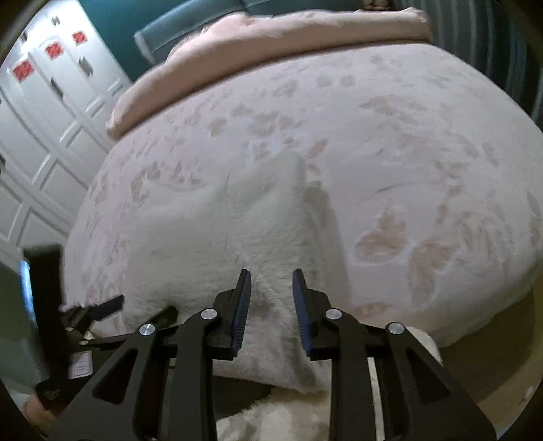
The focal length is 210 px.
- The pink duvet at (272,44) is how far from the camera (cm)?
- 59.0 centimeters
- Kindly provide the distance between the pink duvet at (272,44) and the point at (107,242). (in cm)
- 85.1 centimeters
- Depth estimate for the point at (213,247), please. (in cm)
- 19.0 centimeters
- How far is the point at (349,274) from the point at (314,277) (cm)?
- 6.3 centimeters
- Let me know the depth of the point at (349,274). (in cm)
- 19.8 centimeters
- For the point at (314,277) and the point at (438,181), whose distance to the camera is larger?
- the point at (438,181)
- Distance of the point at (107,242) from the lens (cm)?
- 38.4 centimeters
